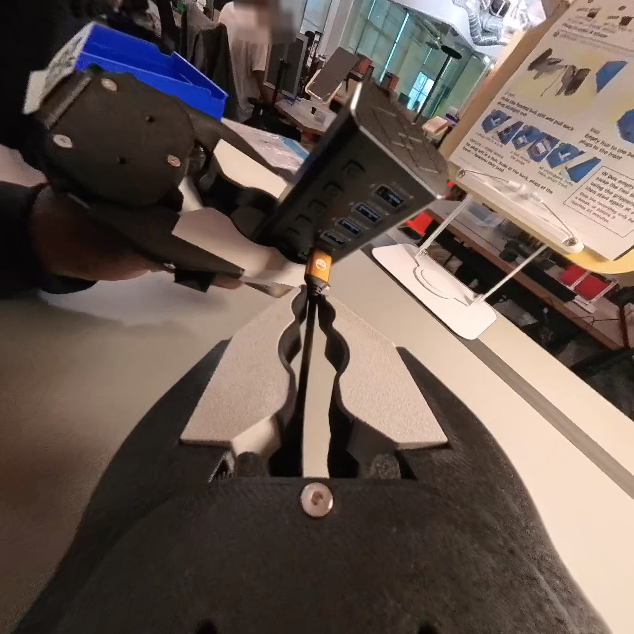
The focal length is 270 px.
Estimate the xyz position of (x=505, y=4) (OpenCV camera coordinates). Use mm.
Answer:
(3312, -5479, 4668)

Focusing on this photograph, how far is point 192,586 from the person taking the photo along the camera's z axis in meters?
0.040

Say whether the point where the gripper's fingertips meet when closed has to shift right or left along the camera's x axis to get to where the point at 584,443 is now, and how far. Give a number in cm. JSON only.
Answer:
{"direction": "right", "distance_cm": 34.2}

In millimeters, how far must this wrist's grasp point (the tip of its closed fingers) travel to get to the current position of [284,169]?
560

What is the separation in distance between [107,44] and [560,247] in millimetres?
821

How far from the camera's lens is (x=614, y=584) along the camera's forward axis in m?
0.225

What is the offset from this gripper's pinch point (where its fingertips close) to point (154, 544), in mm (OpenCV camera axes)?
(-26, 51, -109)

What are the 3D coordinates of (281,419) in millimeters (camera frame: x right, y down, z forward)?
(-9, 27, 71)

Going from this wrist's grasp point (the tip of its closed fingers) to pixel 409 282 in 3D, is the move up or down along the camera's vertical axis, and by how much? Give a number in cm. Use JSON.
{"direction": "up", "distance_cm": 4.5}

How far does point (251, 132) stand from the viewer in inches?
27.08

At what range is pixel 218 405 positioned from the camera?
73 millimetres

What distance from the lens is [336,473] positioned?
203 mm

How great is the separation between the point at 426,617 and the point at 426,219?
12.460ft

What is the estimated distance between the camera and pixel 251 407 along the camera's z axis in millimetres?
72

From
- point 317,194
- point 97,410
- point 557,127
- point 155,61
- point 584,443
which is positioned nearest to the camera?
point 317,194

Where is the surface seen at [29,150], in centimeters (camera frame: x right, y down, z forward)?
(-12.1, -7.0, 11.2)

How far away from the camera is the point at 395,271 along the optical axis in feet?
1.518

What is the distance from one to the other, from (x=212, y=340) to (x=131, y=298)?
0.082 meters

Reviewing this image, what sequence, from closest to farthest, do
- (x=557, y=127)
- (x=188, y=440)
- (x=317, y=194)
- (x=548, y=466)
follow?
(x=188, y=440)
(x=317, y=194)
(x=548, y=466)
(x=557, y=127)

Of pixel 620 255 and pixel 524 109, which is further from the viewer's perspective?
pixel 524 109

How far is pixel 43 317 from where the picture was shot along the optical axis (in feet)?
0.659

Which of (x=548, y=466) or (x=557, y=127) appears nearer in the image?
(x=548, y=466)

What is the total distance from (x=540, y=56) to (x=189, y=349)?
0.604m

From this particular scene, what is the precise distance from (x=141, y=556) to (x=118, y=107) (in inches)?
6.99

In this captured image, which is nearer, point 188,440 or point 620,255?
point 188,440

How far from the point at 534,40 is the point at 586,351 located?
2083mm

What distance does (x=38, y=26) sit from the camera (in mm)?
76
